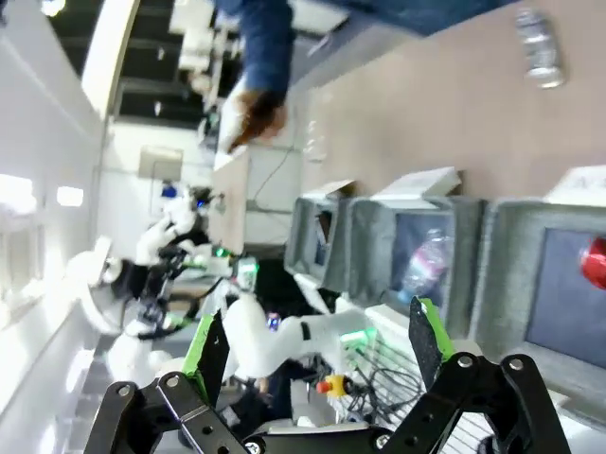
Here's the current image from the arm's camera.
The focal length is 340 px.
So how far away from us is the spot at [354, 50] in this picture, in m? No need to be exact. about 2.5 m
Not the pixel distance, the real one: how far is the spot at [83, 408] from the spot at [128, 142], in m? No need to be exact. about 3.9 m
Estimate the distance from the camera to the spot at [83, 408]. In m, please. No need to be exact. about 2.8 m
